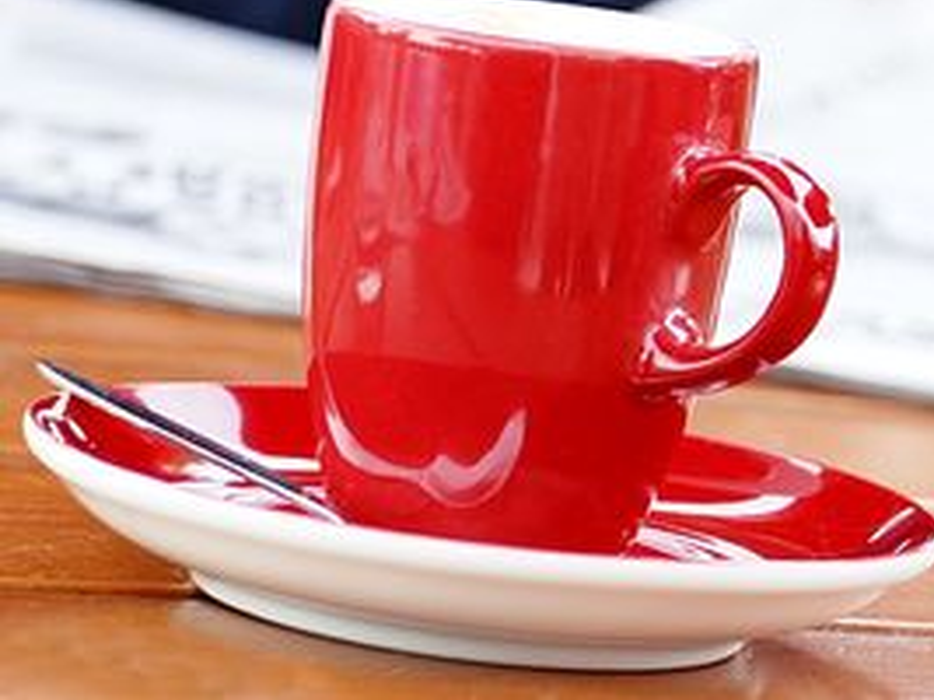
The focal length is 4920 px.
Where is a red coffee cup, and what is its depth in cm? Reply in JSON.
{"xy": [529, 257], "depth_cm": 63.7}
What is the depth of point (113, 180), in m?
0.90
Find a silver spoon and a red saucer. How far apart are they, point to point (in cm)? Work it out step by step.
Silver spoon: pixel (183, 439), depth ≈ 65.6 cm
Red saucer: pixel (480, 589), depth ≈ 60.7 cm
Gap across the image ≈ 4.7 cm
Depth gap = 65.6 − 60.7 = 4.9 cm
Distance = √(gap across the image² + depth gap²) = √(4.7² + 4.9²) = 6.8 cm
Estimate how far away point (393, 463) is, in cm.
64.5
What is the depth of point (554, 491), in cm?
64.6
